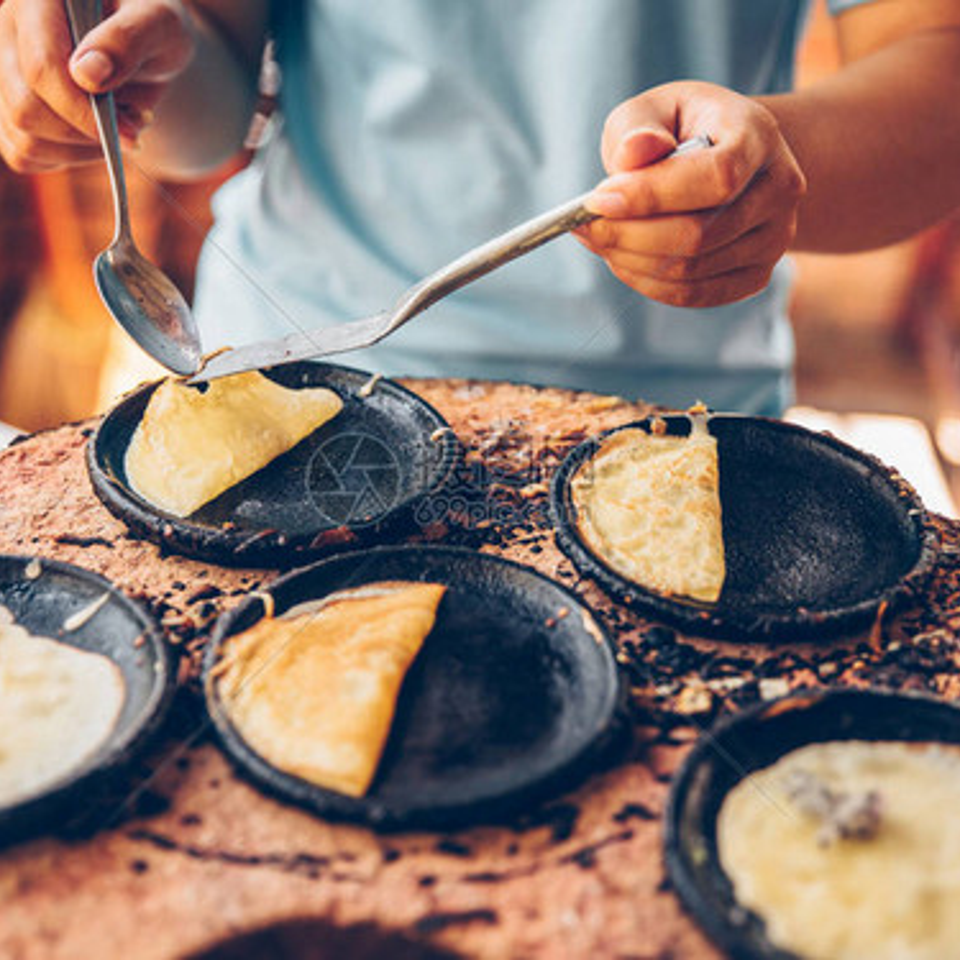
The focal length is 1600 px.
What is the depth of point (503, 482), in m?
0.660
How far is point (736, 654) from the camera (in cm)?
57.5
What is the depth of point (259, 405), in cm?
66.3
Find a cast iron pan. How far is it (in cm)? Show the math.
Pixel: (459, 692)
Edge pixels: (208, 707), (618, 682)
Size in pixels = √((618 - 208)² + (707 - 682)²) = 411 px
Actual size ≈ 14.0 cm
Depth = focal length · actual size / size in pixels = 1600 · 14.0 / 411 = 54.5 cm
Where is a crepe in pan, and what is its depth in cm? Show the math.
Pixel: (326, 679)
Edge pixels: (252, 748), (439, 584)
Size in pixels = √((439 - 252)² + (748 - 584)²) = 249 px
Actual size ≈ 8.4 cm
Depth = focal length · actual size / size in pixels = 1600 · 8.4 / 249 = 54.0 cm
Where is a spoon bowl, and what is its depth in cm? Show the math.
Pixel: (147, 305)
Edge pixels: (106, 249), (195, 369)
Size in pixels = √((195 - 106)² + (369 - 249)²) = 149 px
Actual size ≈ 6.2 cm
Depth = focal length · actual size / size in pixels = 1600 · 6.2 / 149 = 66.6 cm
